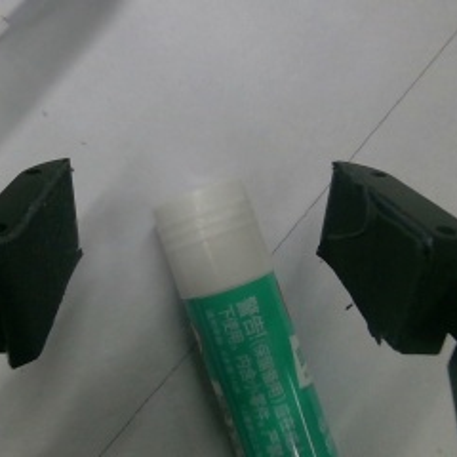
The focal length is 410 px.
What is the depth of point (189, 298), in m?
0.10
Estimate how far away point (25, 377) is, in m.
0.12
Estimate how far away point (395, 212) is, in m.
0.08
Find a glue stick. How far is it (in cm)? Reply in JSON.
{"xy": [216, 252], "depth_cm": 10.0}
